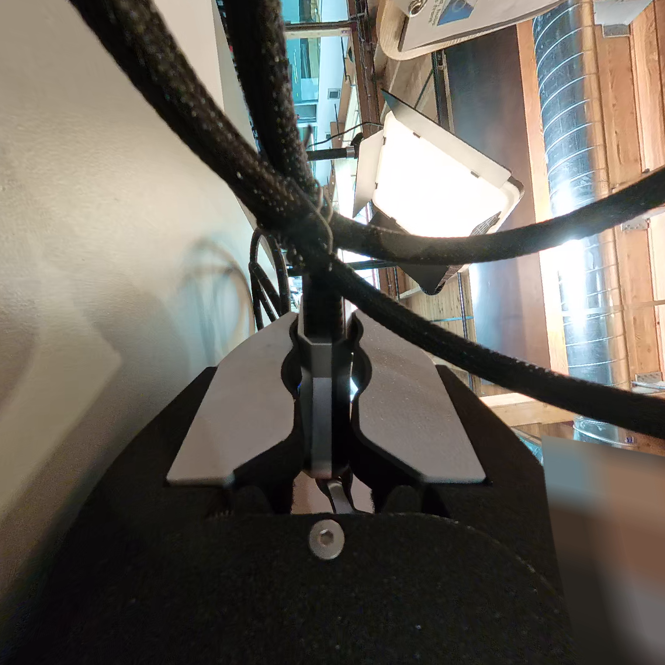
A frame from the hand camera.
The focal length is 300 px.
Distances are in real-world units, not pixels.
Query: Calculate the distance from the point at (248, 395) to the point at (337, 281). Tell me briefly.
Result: 4.0 centimeters or so.
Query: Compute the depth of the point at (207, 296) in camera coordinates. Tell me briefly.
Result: The point at (207, 296) sits about 15.8 centimeters away.
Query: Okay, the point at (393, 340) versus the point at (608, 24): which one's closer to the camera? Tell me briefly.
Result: Going with the point at (393, 340).
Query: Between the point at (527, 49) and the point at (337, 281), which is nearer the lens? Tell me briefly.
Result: The point at (337, 281) is closer to the camera.
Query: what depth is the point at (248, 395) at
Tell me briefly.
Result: 8.2 centimeters, roughly.
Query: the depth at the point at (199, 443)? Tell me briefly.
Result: About 6.9 centimeters.
